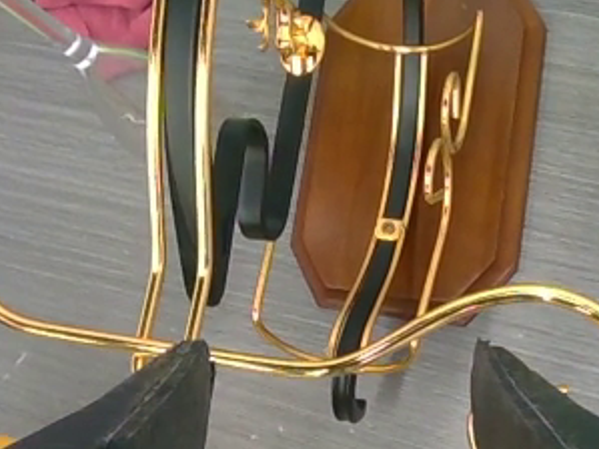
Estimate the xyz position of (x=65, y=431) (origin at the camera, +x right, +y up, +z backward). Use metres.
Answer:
(-0.029, -0.026, -0.099)

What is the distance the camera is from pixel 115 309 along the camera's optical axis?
0.54m

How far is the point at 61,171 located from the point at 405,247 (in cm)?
26.6

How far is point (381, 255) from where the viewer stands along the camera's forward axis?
1.406ft

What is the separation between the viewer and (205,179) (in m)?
0.21

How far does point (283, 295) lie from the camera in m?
0.49

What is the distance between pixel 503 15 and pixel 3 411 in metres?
0.42

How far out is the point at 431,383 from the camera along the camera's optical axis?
1.475 feet

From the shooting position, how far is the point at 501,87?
45.7 cm

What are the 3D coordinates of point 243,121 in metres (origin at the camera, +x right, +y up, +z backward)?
(-0.017, 0.033, -0.255)

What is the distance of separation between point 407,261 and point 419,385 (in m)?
0.07

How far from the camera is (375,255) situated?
43.0 centimetres

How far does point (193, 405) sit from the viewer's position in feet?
0.44

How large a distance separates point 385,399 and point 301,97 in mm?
229

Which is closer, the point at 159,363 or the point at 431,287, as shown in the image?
the point at 159,363

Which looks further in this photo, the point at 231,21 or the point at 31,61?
the point at 31,61

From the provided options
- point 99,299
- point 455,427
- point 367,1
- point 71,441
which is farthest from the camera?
point 99,299

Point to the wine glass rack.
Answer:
(321, 77)
